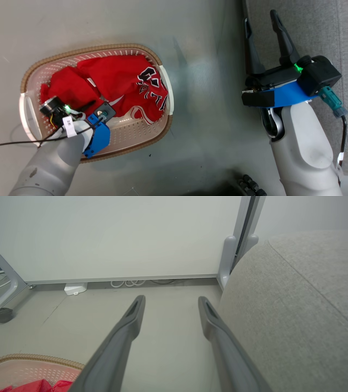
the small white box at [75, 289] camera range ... 25 in.
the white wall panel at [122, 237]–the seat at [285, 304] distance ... 19 in.
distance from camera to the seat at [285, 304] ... 6 in.
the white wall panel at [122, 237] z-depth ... 18 in.
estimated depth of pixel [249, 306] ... 8 in.
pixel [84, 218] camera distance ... 17 in.
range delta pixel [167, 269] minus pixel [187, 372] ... 7 in.
